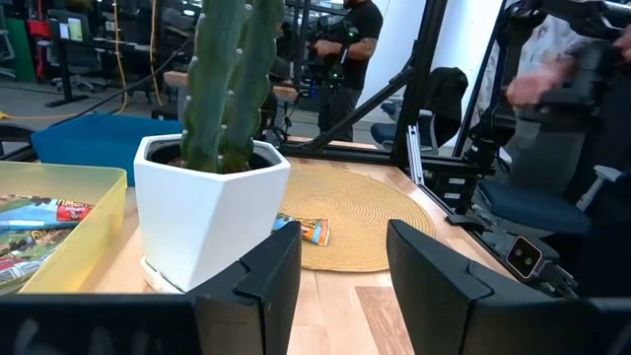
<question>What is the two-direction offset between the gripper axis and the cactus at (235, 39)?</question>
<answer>Left 75 mm; up 74 mm</answer>
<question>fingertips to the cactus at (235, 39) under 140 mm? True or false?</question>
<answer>False</answer>
